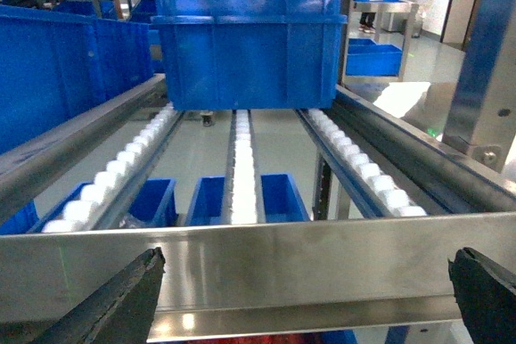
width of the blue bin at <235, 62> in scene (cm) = 16.1
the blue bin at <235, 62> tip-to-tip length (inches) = 12.5
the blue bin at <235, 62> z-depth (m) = 0.650
